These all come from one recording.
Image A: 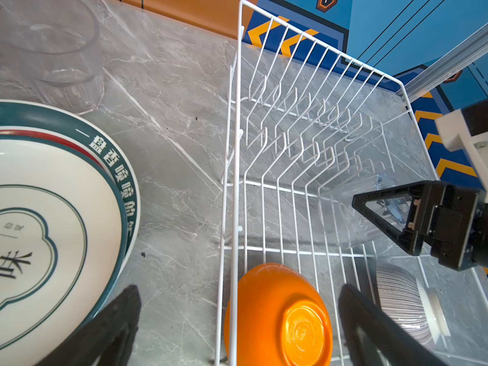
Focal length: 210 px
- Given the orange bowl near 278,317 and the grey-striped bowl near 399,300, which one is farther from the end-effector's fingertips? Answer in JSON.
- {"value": "grey-striped bowl"}
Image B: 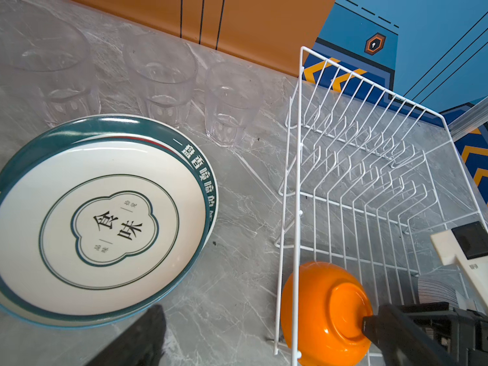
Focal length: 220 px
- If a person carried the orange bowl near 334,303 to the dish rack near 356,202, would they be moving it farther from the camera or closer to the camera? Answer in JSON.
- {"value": "farther"}
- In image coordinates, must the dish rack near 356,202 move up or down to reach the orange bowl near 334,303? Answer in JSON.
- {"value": "down"}
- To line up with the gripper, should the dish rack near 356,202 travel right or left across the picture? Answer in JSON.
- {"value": "left"}
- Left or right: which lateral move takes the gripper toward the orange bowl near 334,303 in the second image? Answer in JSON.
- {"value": "right"}
